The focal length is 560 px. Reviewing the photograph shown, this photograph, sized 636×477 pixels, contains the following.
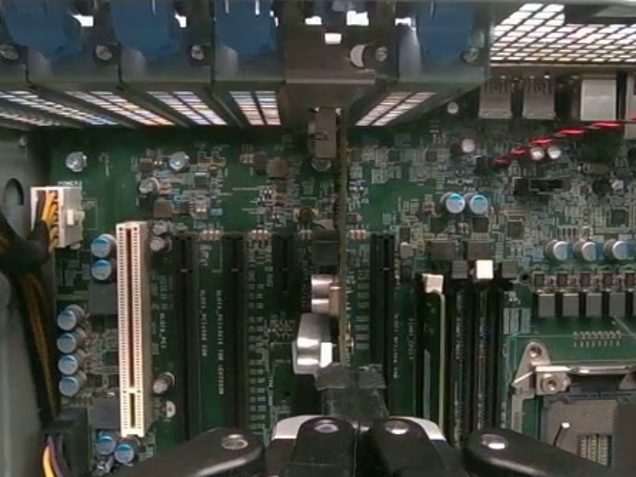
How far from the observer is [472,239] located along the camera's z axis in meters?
0.239

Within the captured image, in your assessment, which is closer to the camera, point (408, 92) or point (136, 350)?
point (408, 92)

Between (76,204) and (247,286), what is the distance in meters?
0.076

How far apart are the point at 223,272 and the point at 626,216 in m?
0.175

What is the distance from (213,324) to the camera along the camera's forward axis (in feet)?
0.781

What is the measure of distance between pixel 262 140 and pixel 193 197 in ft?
0.121

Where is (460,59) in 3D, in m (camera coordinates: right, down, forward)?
(0.032, -0.040, 0.125)

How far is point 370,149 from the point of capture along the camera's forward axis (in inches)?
9.23

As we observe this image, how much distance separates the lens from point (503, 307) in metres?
0.242

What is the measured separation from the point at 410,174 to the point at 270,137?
0.061 m

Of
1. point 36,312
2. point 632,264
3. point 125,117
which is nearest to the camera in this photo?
point 125,117

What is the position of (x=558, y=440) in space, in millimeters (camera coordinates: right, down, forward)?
(104, 88, 246)

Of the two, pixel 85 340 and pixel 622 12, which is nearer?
pixel 622 12

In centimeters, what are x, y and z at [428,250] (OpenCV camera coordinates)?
(4.7, 0.5, 23.9)

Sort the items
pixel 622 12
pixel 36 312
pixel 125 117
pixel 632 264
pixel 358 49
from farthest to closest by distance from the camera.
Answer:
pixel 632 264
pixel 36 312
pixel 125 117
pixel 358 49
pixel 622 12

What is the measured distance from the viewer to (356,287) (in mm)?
238

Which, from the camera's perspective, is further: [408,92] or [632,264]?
[632,264]

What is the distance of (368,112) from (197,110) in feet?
0.175

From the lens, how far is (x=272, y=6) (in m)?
0.115

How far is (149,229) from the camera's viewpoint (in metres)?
0.230

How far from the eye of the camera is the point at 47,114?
0.180 m

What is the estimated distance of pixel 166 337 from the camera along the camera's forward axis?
237mm

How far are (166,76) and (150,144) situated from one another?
113 millimetres
